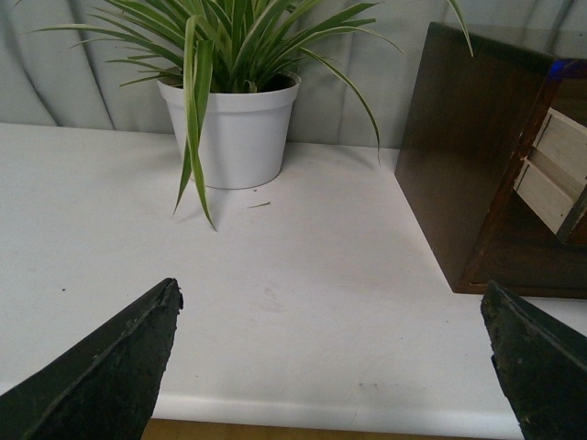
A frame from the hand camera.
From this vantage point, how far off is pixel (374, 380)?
roughly 10.6 in
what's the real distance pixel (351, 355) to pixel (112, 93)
roughly 22.7 in
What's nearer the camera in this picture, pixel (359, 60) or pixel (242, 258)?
pixel (242, 258)
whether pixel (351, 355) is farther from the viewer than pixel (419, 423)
yep
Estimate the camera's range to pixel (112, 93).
roughly 24.1 in
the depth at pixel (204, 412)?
roughly 9.9 in
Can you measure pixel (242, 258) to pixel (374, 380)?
roughly 7.0 in
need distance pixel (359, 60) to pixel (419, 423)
roughly 19.4 in
